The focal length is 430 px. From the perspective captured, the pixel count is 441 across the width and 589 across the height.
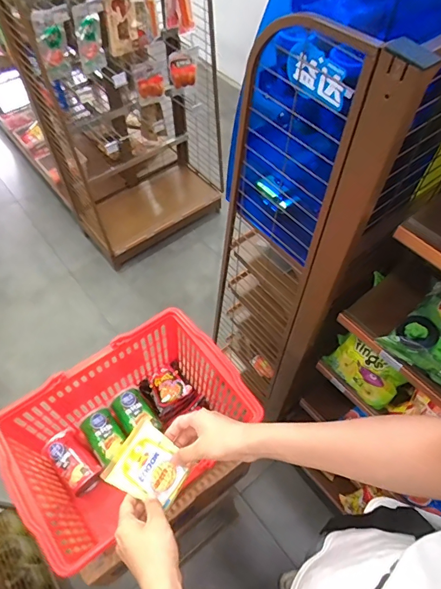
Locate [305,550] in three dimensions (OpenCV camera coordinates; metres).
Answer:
(0.296, 0.895, 1.494)

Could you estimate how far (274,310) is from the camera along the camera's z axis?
1.007m

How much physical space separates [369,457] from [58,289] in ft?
5.718

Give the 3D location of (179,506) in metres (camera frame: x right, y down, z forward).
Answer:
(-0.084, 0.431, 0.865)

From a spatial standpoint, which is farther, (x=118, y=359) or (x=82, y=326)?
(x=82, y=326)

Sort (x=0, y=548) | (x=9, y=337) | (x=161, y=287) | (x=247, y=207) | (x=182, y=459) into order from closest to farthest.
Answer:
(x=182, y=459) < (x=247, y=207) < (x=0, y=548) < (x=9, y=337) < (x=161, y=287)

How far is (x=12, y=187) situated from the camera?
2.400 meters

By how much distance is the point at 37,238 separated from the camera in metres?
2.116

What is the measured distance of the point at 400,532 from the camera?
0.513 meters

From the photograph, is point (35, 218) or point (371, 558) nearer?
point (371, 558)

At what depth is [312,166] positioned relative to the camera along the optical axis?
615 millimetres

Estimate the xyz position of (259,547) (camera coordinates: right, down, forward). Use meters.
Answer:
(0.133, 0.867, 1.466)

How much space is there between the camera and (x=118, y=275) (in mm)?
2069

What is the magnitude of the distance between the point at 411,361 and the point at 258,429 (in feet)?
1.209

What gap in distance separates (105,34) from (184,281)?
3.556ft

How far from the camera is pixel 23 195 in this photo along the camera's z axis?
92.58 inches

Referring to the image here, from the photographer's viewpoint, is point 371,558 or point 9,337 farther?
point 9,337

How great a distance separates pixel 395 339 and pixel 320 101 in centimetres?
43.8

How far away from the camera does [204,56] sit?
1710 millimetres

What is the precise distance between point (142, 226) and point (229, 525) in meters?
1.401

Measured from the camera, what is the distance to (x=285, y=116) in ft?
1.966

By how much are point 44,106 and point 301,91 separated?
1346 mm

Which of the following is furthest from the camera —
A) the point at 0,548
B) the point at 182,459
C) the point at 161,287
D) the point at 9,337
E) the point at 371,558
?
the point at 161,287
